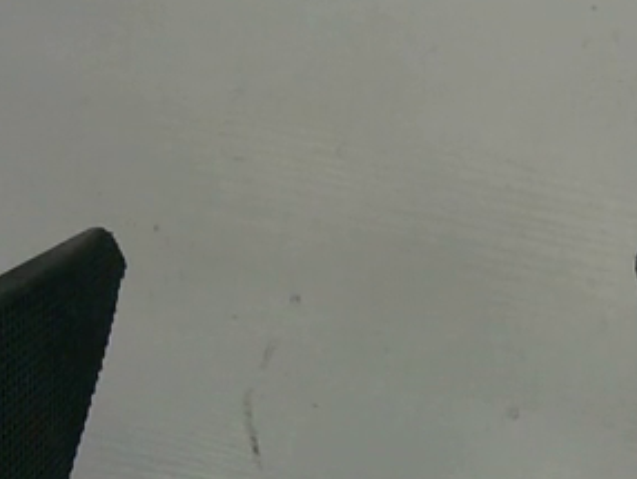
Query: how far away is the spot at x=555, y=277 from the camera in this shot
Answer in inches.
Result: 12.9 in
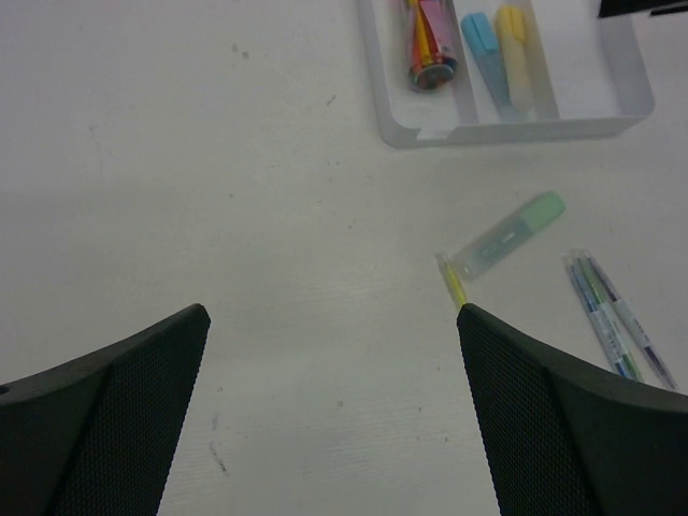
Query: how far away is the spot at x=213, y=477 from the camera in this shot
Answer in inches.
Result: 11.8 in
